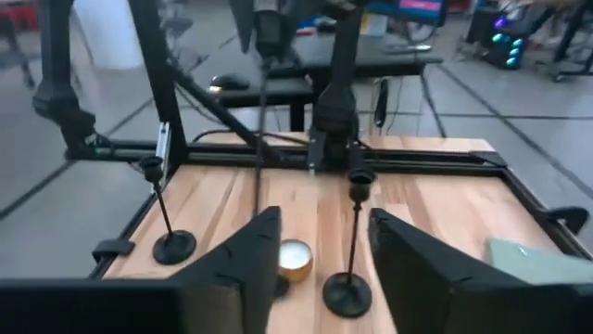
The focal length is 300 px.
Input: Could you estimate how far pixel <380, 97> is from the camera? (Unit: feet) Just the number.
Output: 4.8
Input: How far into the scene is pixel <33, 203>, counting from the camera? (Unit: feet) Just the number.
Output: 6.1
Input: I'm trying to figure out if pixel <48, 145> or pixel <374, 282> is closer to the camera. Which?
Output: pixel <374, 282>
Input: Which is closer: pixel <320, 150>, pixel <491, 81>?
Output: pixel <320, 150>
